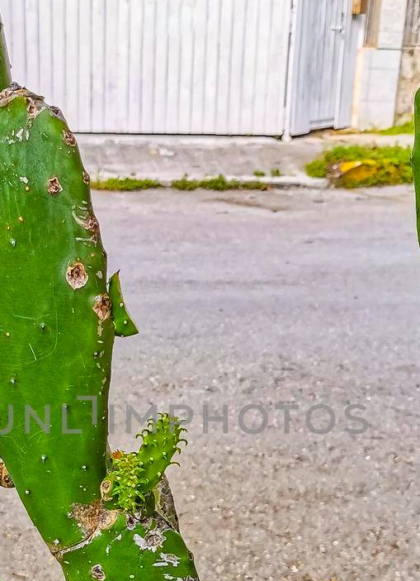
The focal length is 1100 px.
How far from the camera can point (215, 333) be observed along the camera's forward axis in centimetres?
492

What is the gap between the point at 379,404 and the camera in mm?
4200

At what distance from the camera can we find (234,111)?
390 inches

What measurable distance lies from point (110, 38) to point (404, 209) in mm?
3148

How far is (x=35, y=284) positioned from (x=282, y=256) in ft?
17.9

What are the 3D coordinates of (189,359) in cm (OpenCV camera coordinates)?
(-9, 29, 454)

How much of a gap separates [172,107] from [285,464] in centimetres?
652

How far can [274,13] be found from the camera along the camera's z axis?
9.79 meters

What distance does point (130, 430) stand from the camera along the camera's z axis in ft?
12.0

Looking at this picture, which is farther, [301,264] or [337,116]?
[337,116]

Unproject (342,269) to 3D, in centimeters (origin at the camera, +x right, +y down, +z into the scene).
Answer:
(73, -11, 618)

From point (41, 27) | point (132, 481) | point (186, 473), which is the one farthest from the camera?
point (41, 27)

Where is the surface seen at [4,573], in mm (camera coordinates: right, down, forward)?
(-555, 762, 2891)

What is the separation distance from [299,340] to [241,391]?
2.35 feet

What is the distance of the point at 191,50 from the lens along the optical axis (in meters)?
9.73

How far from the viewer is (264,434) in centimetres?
391

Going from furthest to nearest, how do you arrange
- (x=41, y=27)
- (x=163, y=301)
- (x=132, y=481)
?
(x=41, y=27)
(x=163, y=301)
(x=132, y=481)

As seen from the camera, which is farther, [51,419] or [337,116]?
[337,116]

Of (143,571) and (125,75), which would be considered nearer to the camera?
(143,571)

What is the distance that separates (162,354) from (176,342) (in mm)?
184

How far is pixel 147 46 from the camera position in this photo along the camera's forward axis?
31.6 ft

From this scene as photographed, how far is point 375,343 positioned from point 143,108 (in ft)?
17.5

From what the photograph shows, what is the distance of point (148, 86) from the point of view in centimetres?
971
